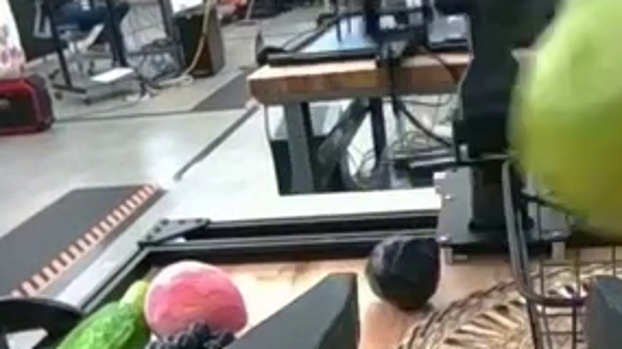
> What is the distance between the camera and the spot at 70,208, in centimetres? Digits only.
354.6
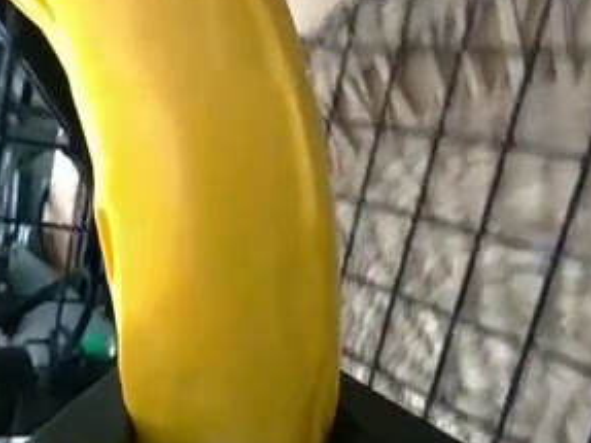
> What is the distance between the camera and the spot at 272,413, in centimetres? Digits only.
7.9
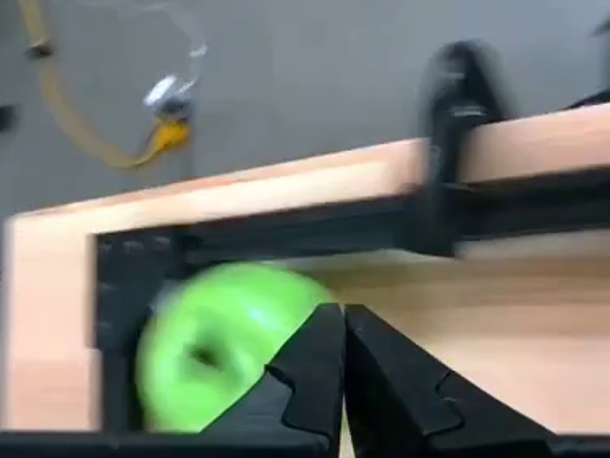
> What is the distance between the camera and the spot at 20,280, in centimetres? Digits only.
34.0
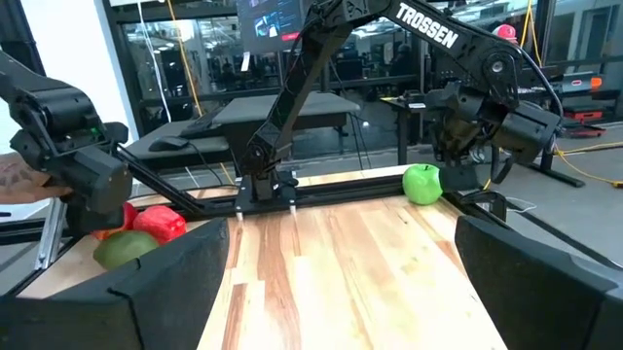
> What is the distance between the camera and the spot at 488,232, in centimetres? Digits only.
8.9
